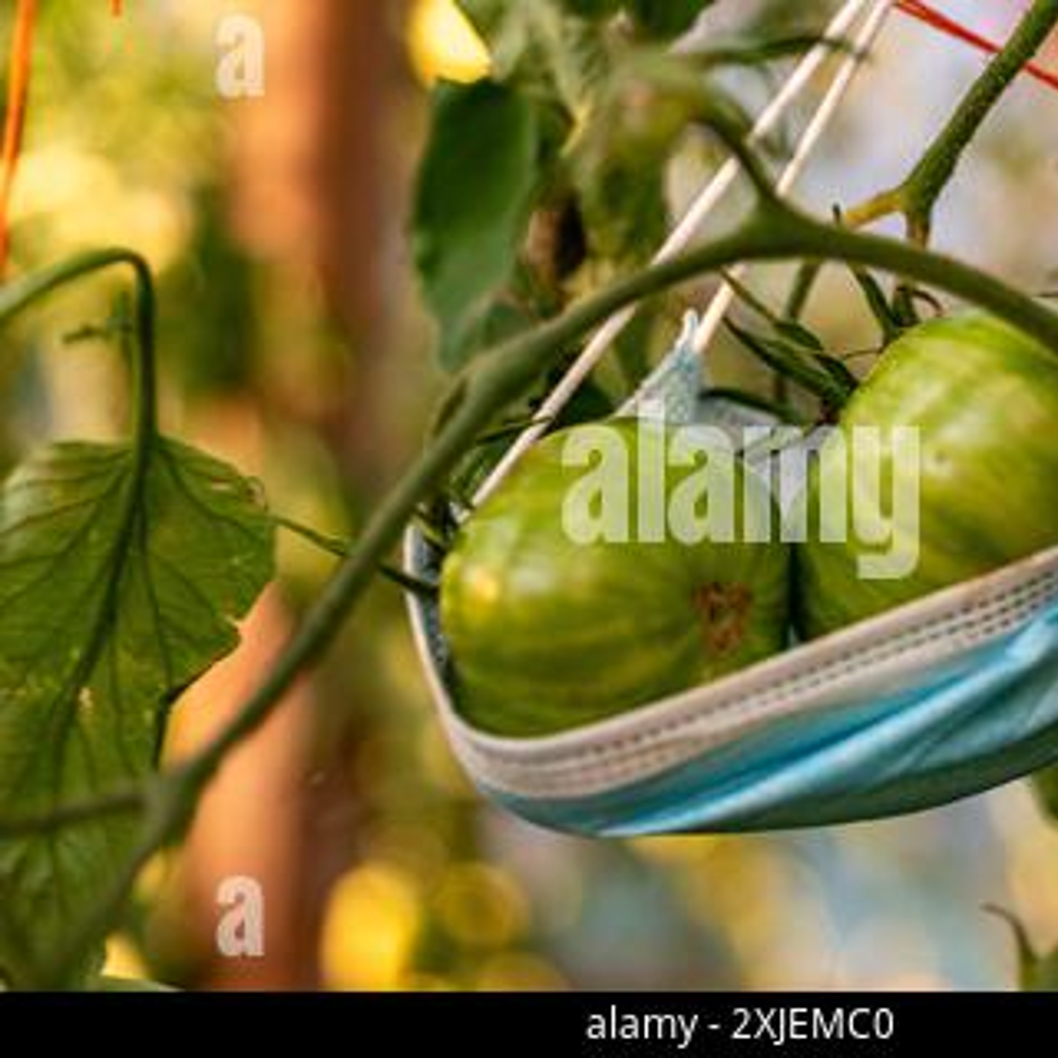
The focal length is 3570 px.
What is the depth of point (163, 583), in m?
0.889
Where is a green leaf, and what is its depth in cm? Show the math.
Pixel: (474, 206)
Edges: (451, 368), (490, 84)
Span in pixels = √((490 - 451)² + (368 - 84)²) = 287 px
Real span ≈ 5.9 cm
Distance from the camera = focal length · real span / span in pixels = 3570 · 5.9 / 287 = 73.4 cm
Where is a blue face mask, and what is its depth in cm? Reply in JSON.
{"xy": [851, 695], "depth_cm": 78.8}
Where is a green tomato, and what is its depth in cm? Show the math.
Pixel: (610, 580)
Edges: (454, 656), (772, 504)
Span in pixels = √((772 - 454)² + (656 - 504)²) = 352 px
Real span ≈ 7.9 cm
Distance from the camera = focal length · real span / span in pixels = 3570 · 7.9 / 352 = 80.1 cm
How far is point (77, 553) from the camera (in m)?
0.878
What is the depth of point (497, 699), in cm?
80.5
